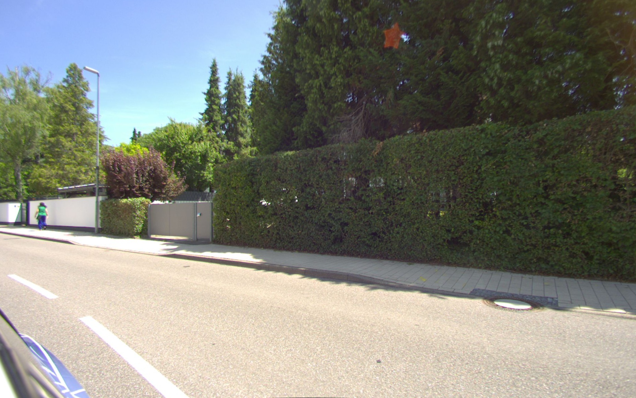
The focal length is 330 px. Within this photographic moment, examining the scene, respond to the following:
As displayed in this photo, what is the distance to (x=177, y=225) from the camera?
13.8 m

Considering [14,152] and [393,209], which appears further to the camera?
[14,152]

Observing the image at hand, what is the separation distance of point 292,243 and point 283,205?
3.59ft

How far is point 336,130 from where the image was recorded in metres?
9.88

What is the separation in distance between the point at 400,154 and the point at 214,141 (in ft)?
60.1

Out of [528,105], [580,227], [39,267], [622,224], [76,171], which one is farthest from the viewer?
[76,171]

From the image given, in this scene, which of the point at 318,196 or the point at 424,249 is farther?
the point at 318,196

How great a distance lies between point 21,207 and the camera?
27.6 meters

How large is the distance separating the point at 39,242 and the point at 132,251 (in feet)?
25.9

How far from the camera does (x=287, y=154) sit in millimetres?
9239

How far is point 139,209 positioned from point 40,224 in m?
10.00

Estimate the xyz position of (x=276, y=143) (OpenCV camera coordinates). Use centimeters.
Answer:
(-128, -181, 1137)

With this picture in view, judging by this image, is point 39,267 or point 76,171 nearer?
point 39,267

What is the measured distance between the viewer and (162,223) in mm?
14410

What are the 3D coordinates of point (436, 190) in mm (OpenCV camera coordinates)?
(2579, -142, 6914)

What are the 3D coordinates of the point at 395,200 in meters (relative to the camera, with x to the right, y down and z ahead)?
(1.88, 0.05, 7.55)

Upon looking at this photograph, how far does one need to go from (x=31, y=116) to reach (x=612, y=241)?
39966 mm

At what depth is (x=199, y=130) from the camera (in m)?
21.6

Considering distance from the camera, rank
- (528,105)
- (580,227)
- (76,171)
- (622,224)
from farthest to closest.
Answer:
(76,171)
(528,105)
(580,227)
(622,224)

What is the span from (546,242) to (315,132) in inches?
255

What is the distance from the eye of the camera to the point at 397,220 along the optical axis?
7497 mm

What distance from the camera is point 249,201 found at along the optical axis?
10227mm

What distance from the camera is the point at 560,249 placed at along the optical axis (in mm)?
6112
